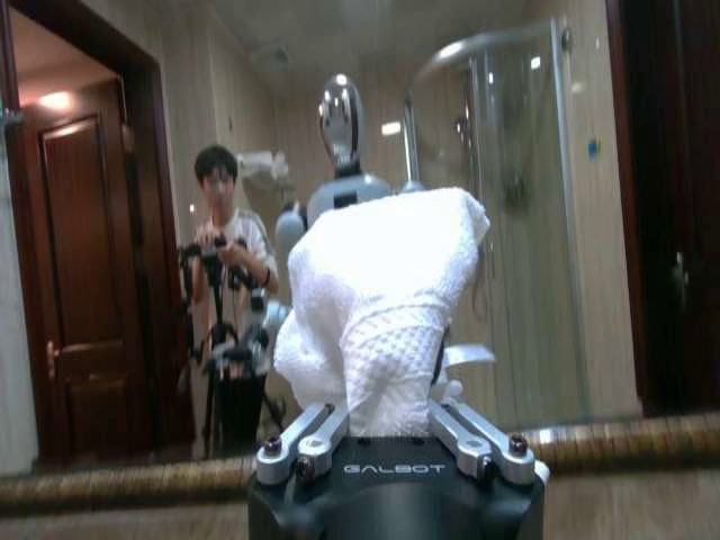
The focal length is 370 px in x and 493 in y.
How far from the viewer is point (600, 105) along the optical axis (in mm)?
1670

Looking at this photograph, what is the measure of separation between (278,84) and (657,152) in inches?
95.71

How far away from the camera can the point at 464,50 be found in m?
2.091

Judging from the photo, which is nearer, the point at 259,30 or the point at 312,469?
the point at 312,469

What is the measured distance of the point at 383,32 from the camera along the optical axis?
2.490 metres

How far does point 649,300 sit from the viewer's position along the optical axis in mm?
1420

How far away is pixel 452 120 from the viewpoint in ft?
9.480

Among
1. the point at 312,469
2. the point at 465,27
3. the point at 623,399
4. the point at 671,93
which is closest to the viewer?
the point at 312,469

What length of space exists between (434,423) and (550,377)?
256.0 cm

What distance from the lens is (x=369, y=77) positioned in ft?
9.700

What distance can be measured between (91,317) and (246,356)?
5.346 feet

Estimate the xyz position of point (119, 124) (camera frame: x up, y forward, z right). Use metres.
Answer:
(0.612, 1.971, -1.338)

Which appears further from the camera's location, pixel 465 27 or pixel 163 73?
pixel 465 27

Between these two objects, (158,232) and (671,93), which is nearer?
(671,93)

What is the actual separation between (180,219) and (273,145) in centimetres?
101.6

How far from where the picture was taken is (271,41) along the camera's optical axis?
2.388m

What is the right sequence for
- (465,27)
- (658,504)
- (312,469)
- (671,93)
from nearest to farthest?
(312,469), (658,504), (671,93), (465,27)

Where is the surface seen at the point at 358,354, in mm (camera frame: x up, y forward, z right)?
(-26, 156, -3)

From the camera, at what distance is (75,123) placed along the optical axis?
200.1 cm

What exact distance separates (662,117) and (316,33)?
6.322 feet

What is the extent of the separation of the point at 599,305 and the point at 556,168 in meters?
0.700

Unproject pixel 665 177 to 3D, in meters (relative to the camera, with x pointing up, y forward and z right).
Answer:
(0.276, 1.382, 1.144)

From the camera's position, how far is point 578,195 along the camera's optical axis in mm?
1912
